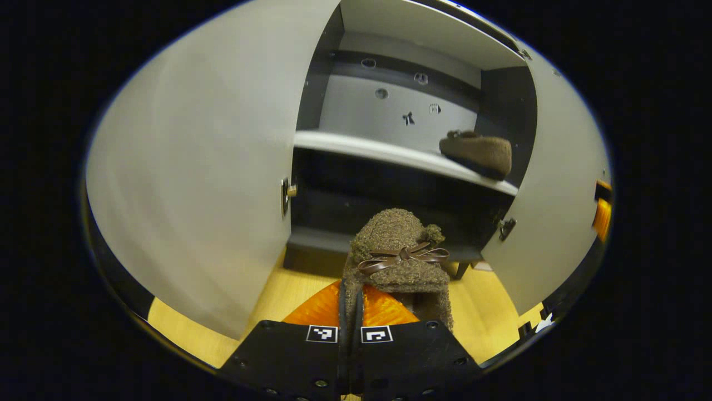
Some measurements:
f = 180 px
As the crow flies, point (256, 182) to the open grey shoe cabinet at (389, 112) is 45.4 centimeters.
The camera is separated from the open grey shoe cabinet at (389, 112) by 45.3 centimeters.
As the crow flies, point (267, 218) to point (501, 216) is 44.0 centimeters.
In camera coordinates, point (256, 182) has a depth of 15.6 centimeters.
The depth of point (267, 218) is 19.8 centimeters.
